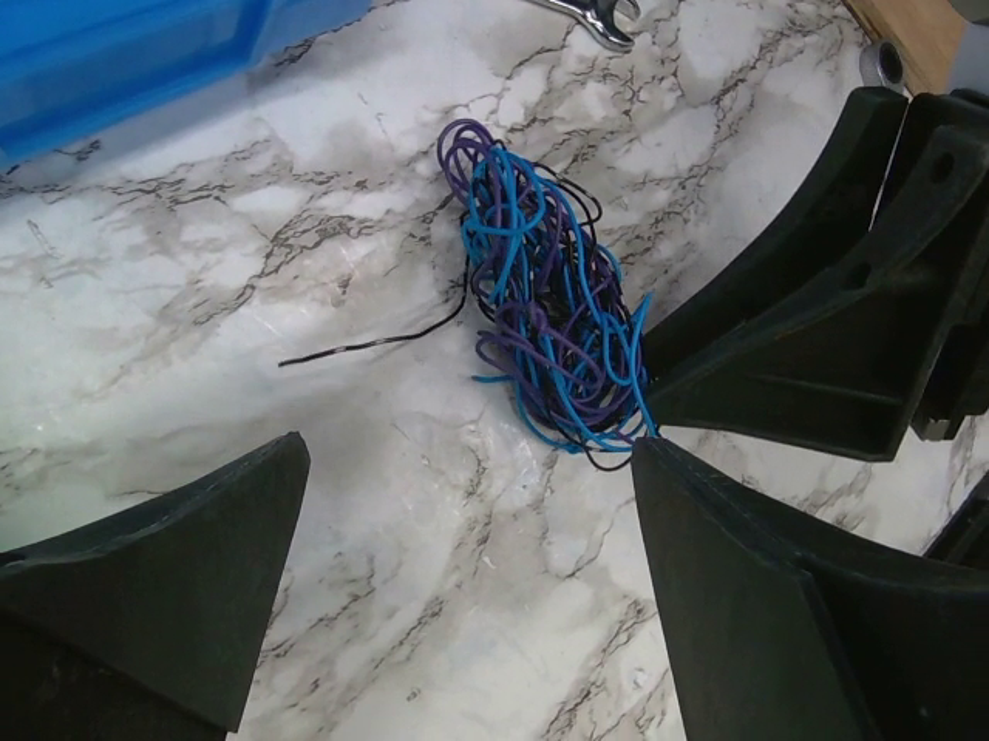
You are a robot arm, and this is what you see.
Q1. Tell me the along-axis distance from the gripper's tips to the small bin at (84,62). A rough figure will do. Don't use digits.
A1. fifty-five millimetres

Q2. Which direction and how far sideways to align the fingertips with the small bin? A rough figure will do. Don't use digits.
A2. left eighty-three millimetres

